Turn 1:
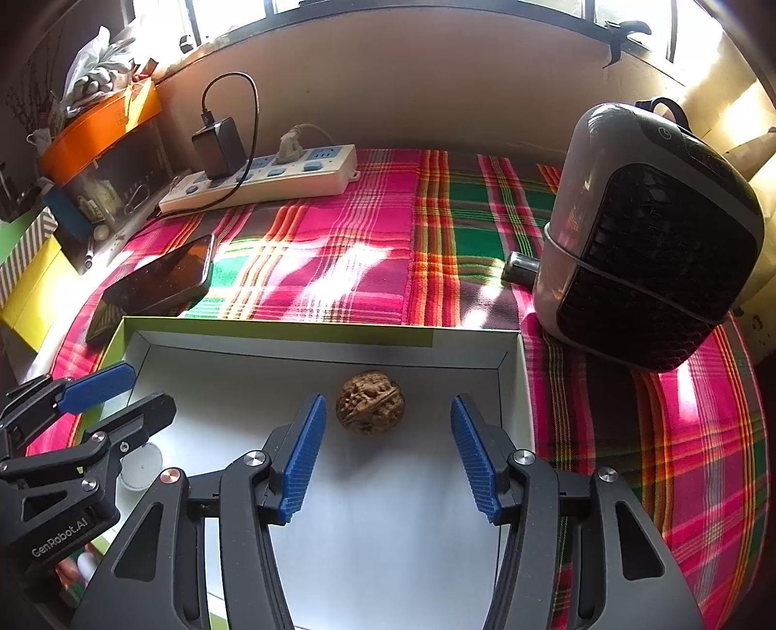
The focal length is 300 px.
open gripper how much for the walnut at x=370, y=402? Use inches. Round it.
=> 1 in
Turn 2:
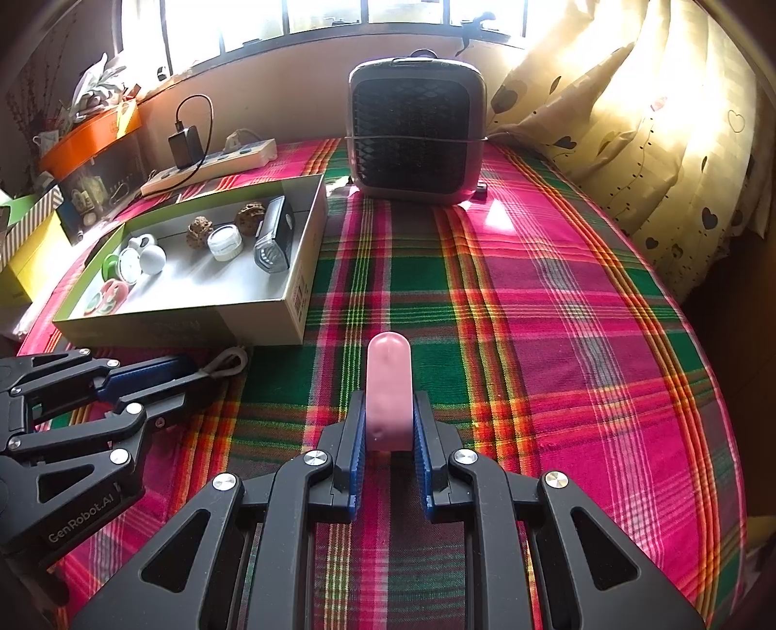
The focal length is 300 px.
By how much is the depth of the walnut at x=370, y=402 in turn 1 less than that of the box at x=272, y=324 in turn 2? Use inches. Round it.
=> 1 in
